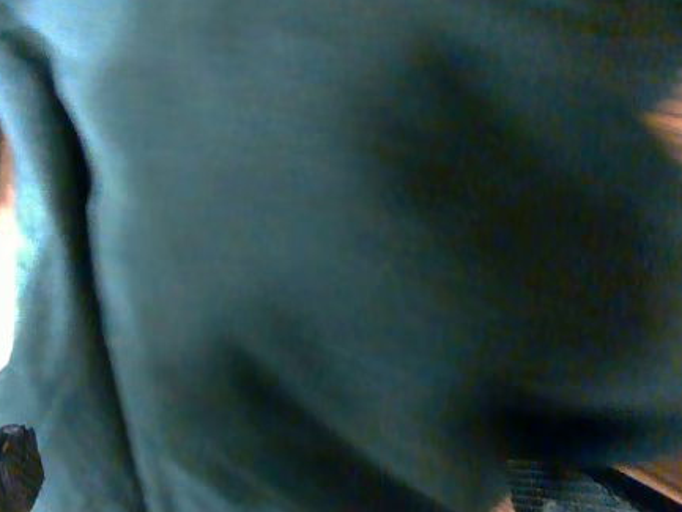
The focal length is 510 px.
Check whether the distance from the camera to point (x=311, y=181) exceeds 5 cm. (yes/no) yes
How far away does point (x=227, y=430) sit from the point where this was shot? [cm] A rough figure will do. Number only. 14
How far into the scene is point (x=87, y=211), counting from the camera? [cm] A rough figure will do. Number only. 16
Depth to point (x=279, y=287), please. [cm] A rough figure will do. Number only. 12
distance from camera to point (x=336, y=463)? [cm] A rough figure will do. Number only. 12
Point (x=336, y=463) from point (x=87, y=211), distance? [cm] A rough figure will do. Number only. 11
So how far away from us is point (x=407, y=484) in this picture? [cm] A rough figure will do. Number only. 12
